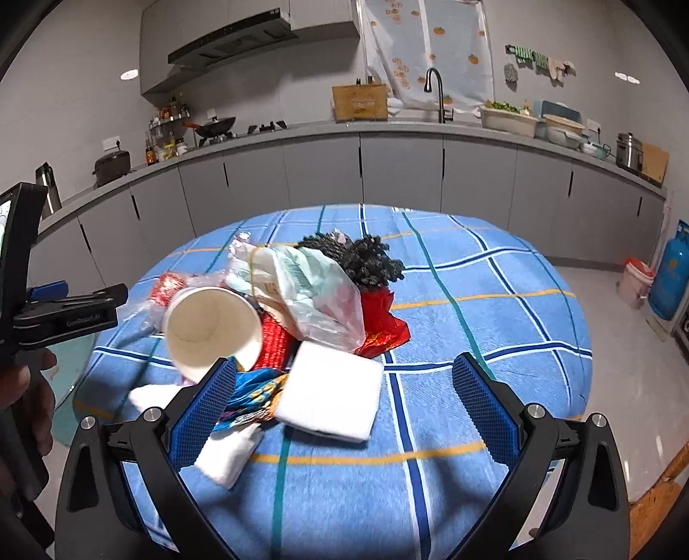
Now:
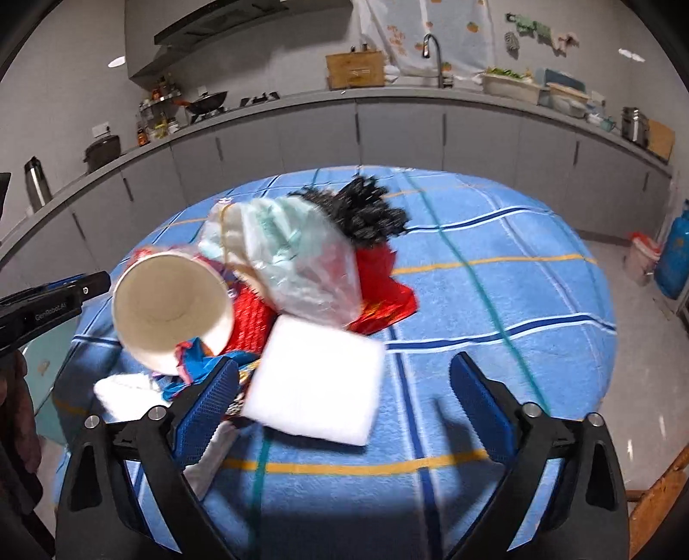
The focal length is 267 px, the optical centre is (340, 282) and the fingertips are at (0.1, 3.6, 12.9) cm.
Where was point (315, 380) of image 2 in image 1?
[330, 391]
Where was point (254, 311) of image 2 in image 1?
[277, 336]
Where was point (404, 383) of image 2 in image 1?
[397, 396]
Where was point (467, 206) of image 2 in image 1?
[458, 248]
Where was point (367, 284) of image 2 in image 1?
[369, 318]
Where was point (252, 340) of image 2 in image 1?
[275, 360]
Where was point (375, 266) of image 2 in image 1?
[376, 304]
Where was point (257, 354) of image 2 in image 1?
[280, 371]
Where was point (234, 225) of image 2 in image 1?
[263, 266]
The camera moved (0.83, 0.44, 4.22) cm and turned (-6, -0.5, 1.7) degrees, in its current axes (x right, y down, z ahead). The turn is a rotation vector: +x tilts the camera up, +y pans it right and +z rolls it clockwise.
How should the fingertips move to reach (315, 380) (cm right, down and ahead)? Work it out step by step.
Match in image 1: (330, 391)
Lens distortion: too large to triangulate
Estimated depth ≈ 11.3 cm
Right of the camera ≈ -1.1 cm
Down from the camera ≈ 4.4 cm
Offset = (right, down, depth) - fingertips = (-1.1, 4.4, 11.3) - (0.1, 3.6, 12.9) = (-1.2, 0.8, -1.6) cm
If I closed now, would that point be between the fingertips? yes
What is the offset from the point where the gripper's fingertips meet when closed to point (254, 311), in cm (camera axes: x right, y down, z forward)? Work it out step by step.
Match in image 1: (277, 336)
Lens distortion: small
Corrected for the turn = (277, 336) rotated by (6, 0.5, -1.7) degrees = (282, 309)
Parallax in x = 282 - 254 = 28 px
Pixels from centre = 282 - 340 = -58 px
Depth = (focal length × move right - pixels from centre × move ahead) / parallax = (267 × 0.83 - (-58) × 4.22) / 28 = (221.61 - (-244.76)) / 28 = 466.37 / 28 = 16.7 cm
Right of the camera ≈ -5.6 cm
Down from the camera ≈ 1.9 cm
Offset = (right, down, depth) - fingertips = (-5.6, 1.9, 16.7) - (0.1, 3.6, 12.9) = (-5.7, -1.7, 3.8) cm
If I closed now, would that point be between the fingertips? no
